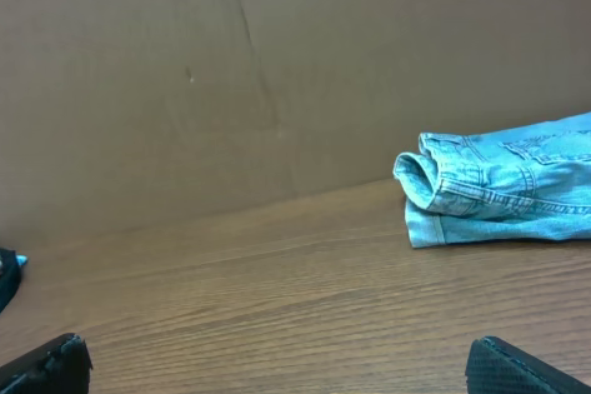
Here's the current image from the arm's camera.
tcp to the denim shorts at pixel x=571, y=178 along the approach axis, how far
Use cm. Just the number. 29.1
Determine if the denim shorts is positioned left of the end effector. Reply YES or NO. NO.
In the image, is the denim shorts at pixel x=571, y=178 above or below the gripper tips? Above.
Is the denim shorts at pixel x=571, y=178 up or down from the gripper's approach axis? down
